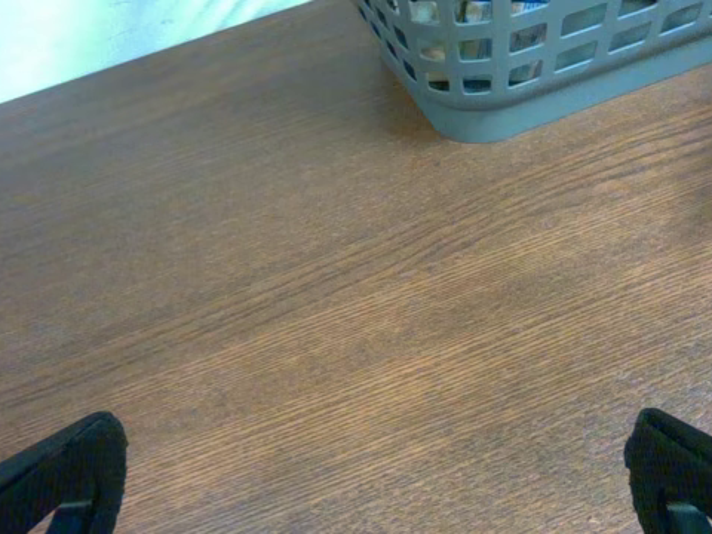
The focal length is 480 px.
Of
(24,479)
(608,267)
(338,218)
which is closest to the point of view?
(24,479)

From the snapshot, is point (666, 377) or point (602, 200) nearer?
point (666, 377)

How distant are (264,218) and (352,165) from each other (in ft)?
0.24

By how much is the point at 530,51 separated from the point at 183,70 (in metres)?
0.37

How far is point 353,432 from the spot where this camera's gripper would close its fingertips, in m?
0.14

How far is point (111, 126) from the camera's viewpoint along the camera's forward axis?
0.46 meters

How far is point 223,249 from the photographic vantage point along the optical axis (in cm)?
32.2

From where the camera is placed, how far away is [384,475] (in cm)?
20.8

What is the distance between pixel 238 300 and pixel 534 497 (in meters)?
0.19

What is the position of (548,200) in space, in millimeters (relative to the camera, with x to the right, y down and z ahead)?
(117, -40, 285)

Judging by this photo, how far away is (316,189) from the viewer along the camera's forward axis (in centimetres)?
33.9

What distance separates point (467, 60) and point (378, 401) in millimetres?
198

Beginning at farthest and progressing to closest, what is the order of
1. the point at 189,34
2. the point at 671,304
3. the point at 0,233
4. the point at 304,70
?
the point at 189,34 > the point at 304,70 > the point at 0,233 > the point at 671,304

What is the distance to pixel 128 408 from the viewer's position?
26.1cm

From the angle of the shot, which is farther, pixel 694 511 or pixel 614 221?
pixel 614 221

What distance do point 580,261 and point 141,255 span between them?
0.28 meters

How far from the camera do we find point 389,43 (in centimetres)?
34.8

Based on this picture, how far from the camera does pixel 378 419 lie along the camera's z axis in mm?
225

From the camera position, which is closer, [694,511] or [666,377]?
[694,511]

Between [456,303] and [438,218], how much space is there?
64 mm

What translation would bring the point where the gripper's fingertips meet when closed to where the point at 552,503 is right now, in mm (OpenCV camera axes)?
(72, 61, 90)

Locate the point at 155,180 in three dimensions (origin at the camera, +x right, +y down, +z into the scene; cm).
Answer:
(-15.7, -6.8, 39.2)

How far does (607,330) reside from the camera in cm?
22.4

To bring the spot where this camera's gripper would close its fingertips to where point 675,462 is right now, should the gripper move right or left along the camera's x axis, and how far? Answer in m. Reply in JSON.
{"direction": "right", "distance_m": 0.047}

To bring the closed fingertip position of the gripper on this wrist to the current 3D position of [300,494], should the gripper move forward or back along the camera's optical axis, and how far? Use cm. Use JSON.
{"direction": "forward", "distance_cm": 11.7}

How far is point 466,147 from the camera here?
0.33 metres

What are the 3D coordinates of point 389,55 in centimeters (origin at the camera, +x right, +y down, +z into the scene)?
(2.6, -16.3, 36.9)
